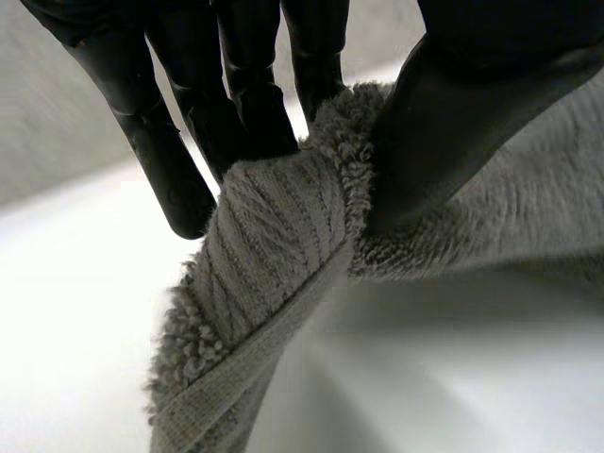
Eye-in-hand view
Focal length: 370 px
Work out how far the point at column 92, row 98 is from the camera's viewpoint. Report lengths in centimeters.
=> About 54.0 cm.
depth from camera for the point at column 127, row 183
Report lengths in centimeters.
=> About 51.6 cm.
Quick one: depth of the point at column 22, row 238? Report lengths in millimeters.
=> About 431 mm.
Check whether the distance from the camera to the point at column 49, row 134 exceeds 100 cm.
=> No.
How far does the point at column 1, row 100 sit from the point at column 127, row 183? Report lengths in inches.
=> About 7.7 in.
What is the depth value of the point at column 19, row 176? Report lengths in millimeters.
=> About 531 mm.
